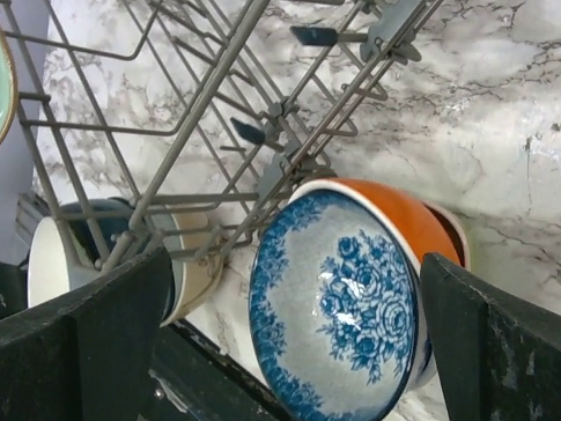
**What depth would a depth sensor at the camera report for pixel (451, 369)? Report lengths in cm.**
Approximately 11.3 cm.

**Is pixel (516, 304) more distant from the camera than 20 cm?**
Nope

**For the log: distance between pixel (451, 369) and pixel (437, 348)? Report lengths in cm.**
Around 1.3 cm, point to point.

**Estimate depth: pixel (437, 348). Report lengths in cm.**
It's 12.6 cm away.

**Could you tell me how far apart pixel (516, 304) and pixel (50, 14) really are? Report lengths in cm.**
Approximately 77.0 cm.

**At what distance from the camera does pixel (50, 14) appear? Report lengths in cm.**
Around 68.1 cm.

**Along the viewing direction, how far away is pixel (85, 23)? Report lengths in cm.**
Approximately 61.4 cm.

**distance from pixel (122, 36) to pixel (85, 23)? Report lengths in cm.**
It's about 10.6 cm.

